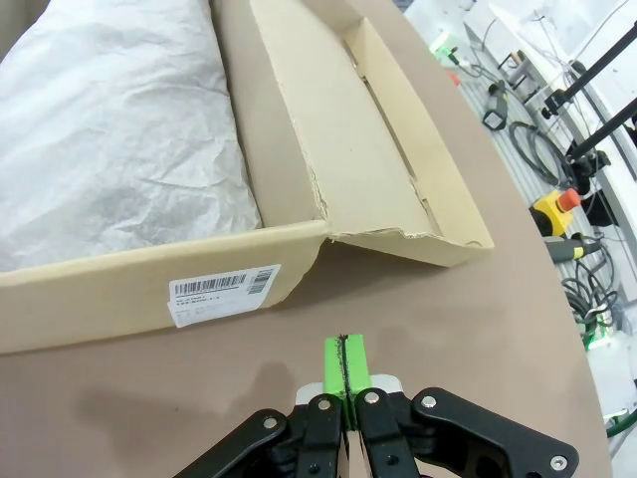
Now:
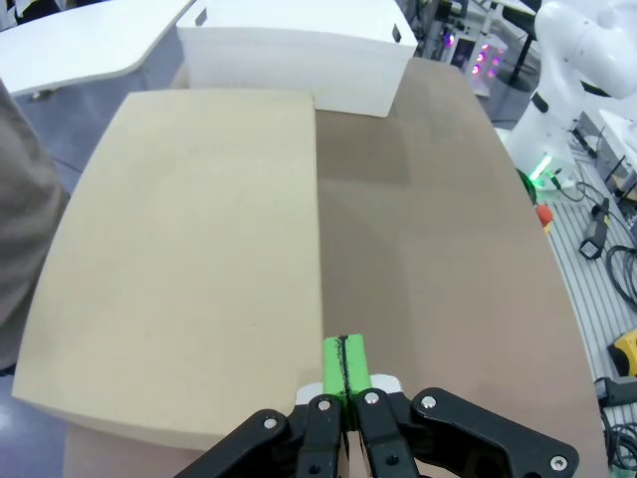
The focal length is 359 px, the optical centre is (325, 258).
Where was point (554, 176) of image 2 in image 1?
[451, 54]
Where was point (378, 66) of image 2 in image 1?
out of view
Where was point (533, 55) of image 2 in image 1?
out of view
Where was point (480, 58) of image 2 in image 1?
out of view
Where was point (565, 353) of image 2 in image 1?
[504, 196]
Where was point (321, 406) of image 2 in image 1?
on the gripper
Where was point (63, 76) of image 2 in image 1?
out of view
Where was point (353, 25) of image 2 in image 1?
out of view
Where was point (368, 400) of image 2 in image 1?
on the gripper
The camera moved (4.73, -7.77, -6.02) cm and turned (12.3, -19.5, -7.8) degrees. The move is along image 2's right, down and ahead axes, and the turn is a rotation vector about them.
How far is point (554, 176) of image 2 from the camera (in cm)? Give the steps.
Same point in image 1: (451, 54)
Lens distortion: too large to triangulate
Depth by eye ≈ 68.3 cm
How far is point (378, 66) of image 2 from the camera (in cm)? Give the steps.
Same point in image 1: out of view, so can't triangulate
Depth by eye ≈ 47.8 cm
